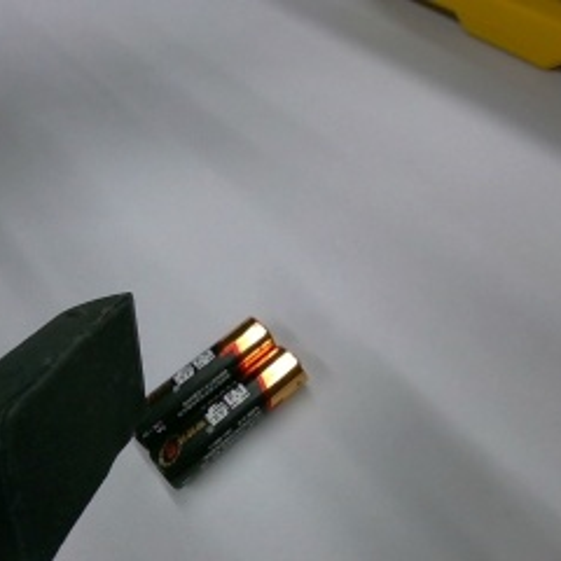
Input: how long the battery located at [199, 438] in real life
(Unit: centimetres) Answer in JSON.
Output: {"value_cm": 5.0}
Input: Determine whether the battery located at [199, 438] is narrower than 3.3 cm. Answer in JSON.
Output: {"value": true}
